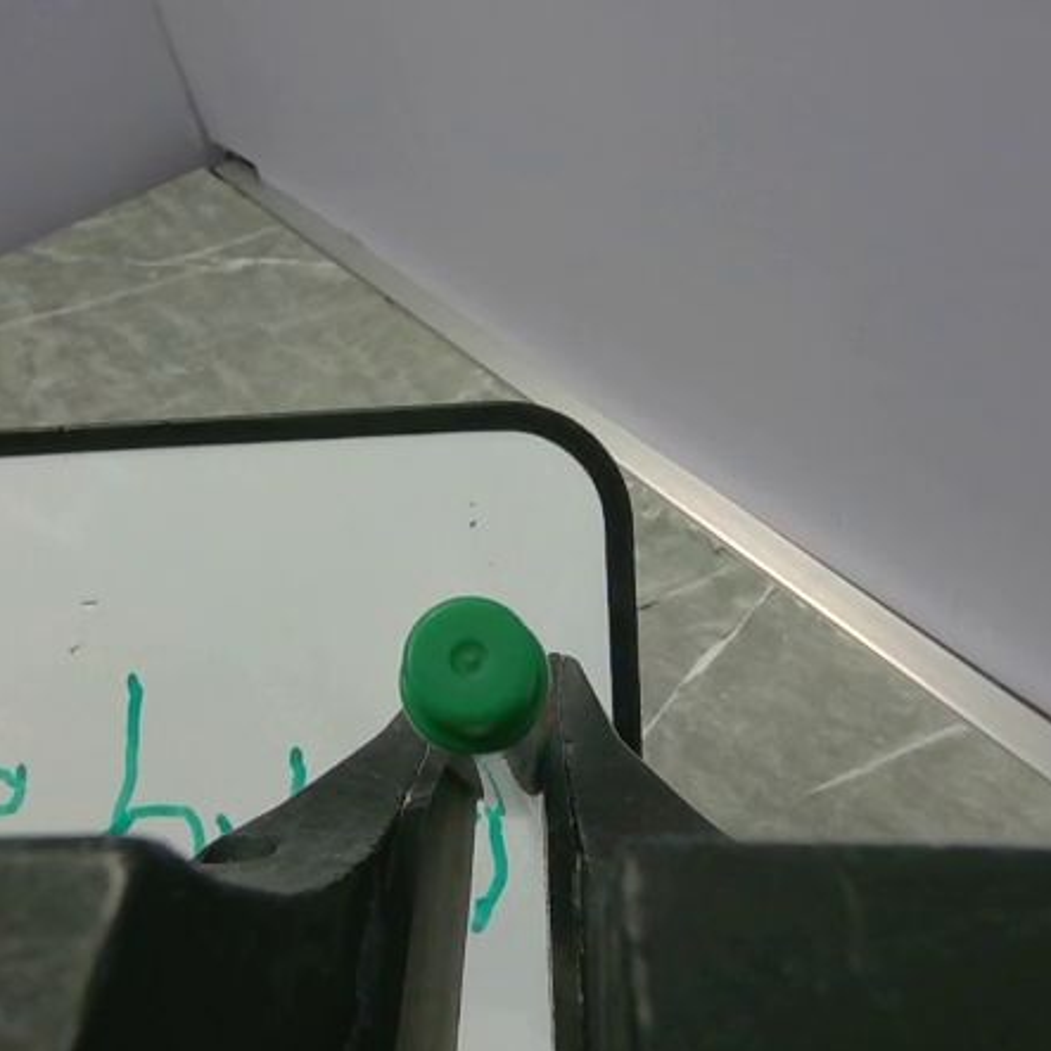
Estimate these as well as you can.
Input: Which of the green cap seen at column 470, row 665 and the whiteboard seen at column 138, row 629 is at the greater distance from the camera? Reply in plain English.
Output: Between the green cap seen at column 470, row 665 and the whiteboard seen at column 138, row 629, the object deeper in the scene is the whiteboard.
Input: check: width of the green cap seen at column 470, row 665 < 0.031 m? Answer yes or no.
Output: Yes
